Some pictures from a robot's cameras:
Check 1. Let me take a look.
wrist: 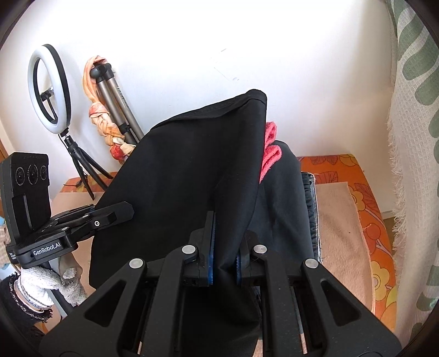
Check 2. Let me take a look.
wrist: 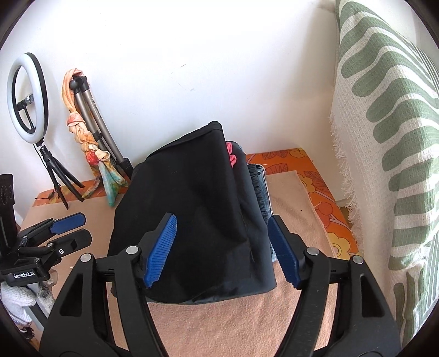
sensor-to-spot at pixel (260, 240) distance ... 7.0 inches
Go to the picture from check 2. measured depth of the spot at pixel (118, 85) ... 10.8 inches
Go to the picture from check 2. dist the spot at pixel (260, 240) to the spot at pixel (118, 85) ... 14.9 inches
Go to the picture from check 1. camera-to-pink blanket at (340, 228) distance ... 8.5 inches
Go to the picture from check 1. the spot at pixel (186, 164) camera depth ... 6.4 inches
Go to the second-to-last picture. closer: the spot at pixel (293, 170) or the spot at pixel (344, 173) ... the spot at pixel (293, 170)
